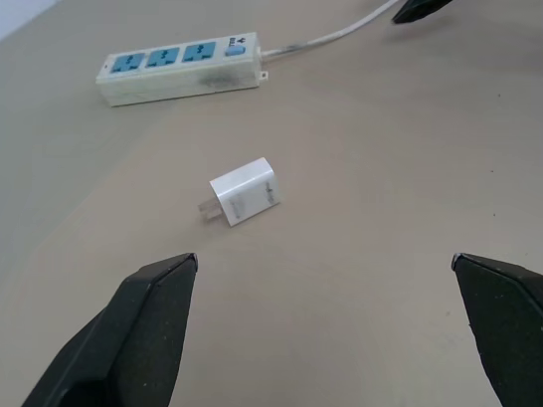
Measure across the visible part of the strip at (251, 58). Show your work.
Actual span ≈ 5.8 cm
Endpoints: (246, 33), (257, 87)
Span in the image = √((257 - 246)² + (87 - 33)²) = 55 px
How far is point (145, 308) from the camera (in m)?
0.07
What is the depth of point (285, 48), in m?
0.42
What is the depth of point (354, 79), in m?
0.37
